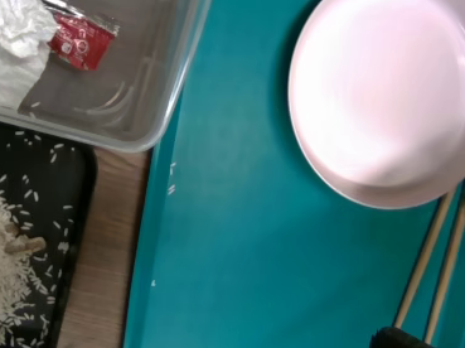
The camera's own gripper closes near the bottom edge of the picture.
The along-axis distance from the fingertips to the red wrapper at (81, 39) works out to 8.2 inches.
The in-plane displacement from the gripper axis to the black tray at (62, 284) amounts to 3.5 inches left and 5.0 inches down.
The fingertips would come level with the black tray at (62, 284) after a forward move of 7.3 inches.
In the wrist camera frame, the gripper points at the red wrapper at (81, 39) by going up.
